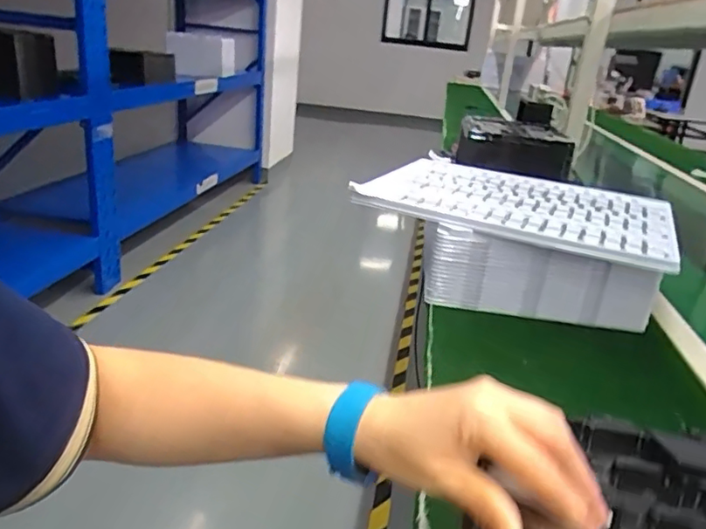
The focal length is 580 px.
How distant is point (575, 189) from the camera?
3.019ft

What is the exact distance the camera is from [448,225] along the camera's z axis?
720 mm

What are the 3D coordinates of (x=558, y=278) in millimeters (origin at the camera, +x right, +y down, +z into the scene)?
(278, 18, 775)

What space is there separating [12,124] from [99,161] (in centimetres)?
29.8

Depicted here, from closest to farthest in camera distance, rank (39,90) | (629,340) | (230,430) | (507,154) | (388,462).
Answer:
(388,462)
(230,430)
(629,340)
(507,154)
(39,90)

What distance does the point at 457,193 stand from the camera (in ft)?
2.817

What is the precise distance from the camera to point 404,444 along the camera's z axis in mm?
317

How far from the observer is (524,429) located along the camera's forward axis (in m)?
0.305

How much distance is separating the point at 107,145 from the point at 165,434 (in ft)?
6.640

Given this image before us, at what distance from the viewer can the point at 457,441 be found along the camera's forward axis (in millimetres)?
308

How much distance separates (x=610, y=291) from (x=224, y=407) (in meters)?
0.566

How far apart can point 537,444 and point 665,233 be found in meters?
0.560

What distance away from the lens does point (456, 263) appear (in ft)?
2.409

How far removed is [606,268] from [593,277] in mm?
24

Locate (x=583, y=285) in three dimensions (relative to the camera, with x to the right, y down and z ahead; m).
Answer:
(0.306, 0.029, 0.763)

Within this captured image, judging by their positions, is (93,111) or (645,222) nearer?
(645,222)

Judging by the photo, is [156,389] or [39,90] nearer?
[156,389]

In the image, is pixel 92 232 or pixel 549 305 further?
pixel 92 232

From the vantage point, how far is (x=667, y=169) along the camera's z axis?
200.9 cm

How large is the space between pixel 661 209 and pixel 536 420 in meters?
0.654

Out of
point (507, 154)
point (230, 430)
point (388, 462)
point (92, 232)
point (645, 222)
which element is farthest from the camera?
point (92, 232)

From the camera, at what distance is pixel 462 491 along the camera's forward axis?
295mm

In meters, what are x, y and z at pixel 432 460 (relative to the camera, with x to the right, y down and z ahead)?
(0.043, 0.105, 0.308)
